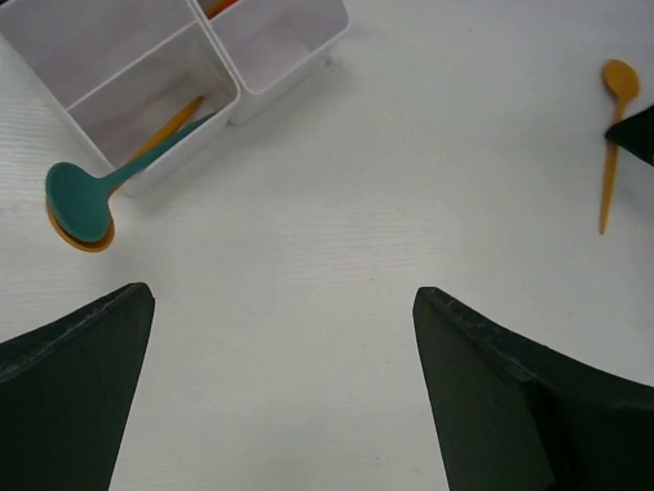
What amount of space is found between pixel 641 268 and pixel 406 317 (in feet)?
0.832

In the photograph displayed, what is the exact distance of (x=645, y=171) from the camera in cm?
50.6

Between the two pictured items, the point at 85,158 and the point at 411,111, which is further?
the point at 411,111

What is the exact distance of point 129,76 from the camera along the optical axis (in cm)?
28.4

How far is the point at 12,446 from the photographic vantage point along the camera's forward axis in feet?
0.256

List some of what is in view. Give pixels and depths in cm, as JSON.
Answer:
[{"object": "white tray", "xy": [282, 36], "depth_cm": 39.1}]

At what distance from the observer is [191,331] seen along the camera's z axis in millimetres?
359

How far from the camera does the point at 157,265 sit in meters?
0.355

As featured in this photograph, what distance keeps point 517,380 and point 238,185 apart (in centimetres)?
31.8

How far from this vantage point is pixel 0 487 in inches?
2.95

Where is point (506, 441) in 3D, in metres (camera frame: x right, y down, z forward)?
(0.030, 0.033, 0.087)

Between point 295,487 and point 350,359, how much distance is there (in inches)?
4.02

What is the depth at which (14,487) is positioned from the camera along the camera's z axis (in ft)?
0.259

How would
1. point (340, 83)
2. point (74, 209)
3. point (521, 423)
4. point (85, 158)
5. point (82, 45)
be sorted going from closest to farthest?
point (521, 423), point (74, 209), point (82, 45), point (85, 158), point (340, 83)

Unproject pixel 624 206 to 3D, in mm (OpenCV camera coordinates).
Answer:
(285, -38, 494)

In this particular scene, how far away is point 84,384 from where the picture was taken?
0.104 metres

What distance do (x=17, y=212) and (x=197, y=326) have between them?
144 millimetres

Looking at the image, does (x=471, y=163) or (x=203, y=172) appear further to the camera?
(x=471, y=163)
